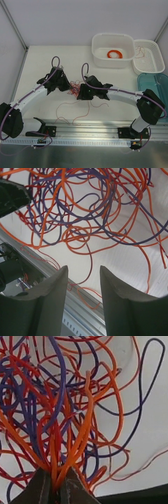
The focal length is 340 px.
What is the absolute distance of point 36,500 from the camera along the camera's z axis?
0.095 meters

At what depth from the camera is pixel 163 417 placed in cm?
36.4

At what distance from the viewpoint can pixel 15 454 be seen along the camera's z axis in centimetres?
25.0

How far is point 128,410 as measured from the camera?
32.8 centimetres

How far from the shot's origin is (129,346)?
30.1 centimetres

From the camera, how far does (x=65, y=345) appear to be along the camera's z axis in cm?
26.0

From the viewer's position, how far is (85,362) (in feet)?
0.911

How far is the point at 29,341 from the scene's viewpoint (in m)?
0.237
